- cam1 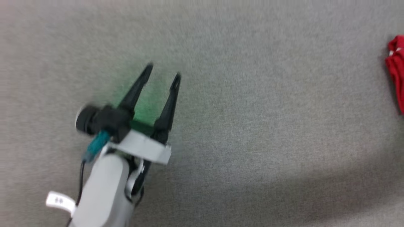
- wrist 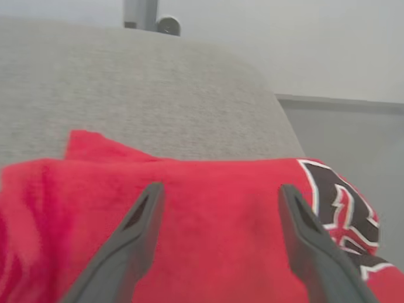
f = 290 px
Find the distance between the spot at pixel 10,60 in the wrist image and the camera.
243 mm
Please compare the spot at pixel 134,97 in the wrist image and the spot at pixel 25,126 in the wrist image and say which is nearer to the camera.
the spot at pixel 25,126 in the wrist image
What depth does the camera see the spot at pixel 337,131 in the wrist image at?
803 mm
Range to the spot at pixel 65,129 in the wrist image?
208 mm
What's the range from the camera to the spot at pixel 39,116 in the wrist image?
211 mm
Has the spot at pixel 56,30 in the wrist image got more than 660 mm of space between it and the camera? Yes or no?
no
